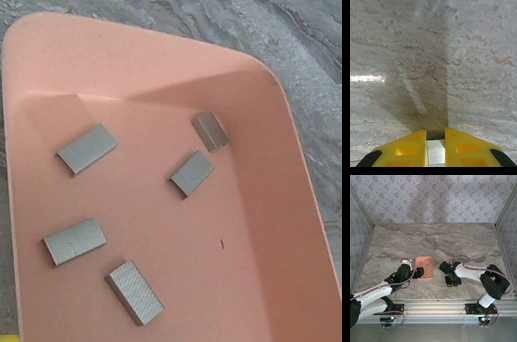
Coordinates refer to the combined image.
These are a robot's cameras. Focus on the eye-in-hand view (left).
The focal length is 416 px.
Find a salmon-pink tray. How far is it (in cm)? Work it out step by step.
Pixel: (162, 65)
Edge pixels: (14, 248), (322, 224)
Size in the image = sqrt((322 - 14)^2 + (248 - 224)^2) = 309 px
Actual size: about 13.1 cm
Distance from the camera = focal length * actual size / size in the image = 416 * 13.1 / 309 = 17.6 cm
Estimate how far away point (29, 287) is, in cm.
15.8
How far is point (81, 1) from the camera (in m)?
0.220
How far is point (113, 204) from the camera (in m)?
0.187
